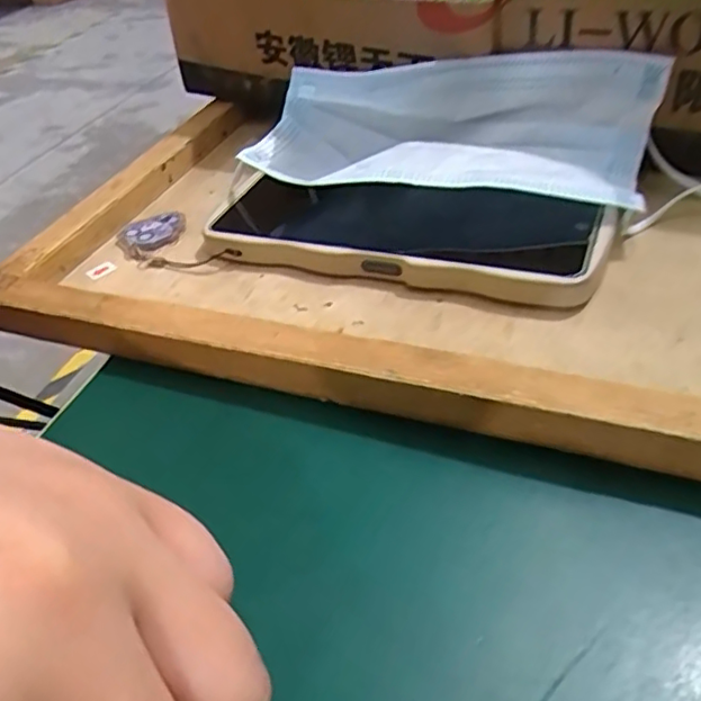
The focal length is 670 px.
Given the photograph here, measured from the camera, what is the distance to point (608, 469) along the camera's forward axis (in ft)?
0.63

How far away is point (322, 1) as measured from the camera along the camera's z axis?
320 millimetres

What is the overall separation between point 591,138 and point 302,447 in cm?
18.1

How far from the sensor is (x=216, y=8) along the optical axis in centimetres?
35.8

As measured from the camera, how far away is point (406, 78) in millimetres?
297

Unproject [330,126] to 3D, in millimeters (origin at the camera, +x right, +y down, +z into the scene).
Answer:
(-9, -104, 308)

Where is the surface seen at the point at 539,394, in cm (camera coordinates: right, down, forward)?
(5.4, 1.3, 19.2)

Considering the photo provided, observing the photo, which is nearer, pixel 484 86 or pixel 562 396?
pixel 562 396

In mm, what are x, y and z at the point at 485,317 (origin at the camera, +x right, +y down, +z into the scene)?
(49, -12, 245)

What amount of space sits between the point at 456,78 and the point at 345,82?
51 millimetres

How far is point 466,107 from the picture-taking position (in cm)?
31.2

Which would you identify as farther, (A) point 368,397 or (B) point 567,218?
(B) point 567,218

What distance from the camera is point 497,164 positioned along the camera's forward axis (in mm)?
278

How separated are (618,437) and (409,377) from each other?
61mm

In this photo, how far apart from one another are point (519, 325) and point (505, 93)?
123mm

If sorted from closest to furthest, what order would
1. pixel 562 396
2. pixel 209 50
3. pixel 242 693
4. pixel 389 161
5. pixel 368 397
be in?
pixel 242 693, pixel 562 396, pixel 368 397, pixel 389 161, pixel 209 50

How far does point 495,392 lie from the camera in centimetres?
19.4

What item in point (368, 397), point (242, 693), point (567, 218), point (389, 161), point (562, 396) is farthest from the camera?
point (389, 161)

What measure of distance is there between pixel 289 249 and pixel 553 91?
13.2cm

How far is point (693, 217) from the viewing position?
0.899 ft

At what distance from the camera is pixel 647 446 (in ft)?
0.60

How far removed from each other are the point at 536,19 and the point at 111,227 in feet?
0.70

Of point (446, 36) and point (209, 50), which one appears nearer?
point (446, 36)
